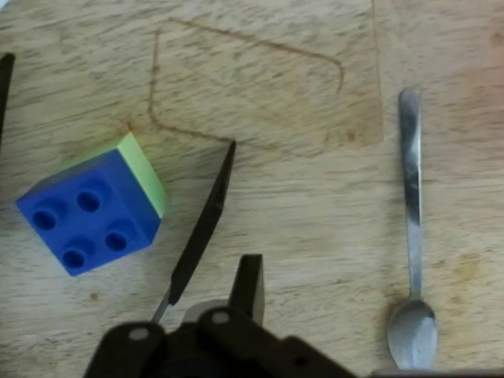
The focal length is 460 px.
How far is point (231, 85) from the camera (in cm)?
17.5
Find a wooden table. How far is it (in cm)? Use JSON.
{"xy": [311, 219], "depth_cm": 20.2}
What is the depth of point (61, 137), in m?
0.177
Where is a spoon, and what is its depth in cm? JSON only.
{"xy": [414, 229], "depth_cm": 20.8}
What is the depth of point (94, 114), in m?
0.174
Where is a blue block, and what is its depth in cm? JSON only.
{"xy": [86, 226], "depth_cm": 15.0}
